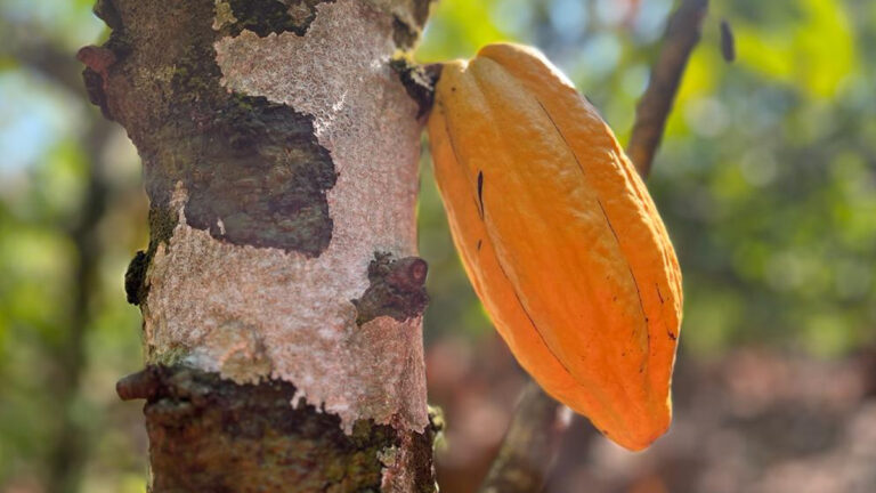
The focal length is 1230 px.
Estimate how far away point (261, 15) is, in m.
0.460
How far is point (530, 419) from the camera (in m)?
0.572
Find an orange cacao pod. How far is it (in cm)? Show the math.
Position in the image: (559, 240)
Edge pixels: (477, 58), (651, 438)
Size in the image = √((651 − 477)² + (438 − 58)²) = 418 px
Actual size ≈ 17.0 cm
Depth = focal length × actual size / size in the image = 1230 × 17.0 / 418 = 50.0 cm
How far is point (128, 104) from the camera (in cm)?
46.6
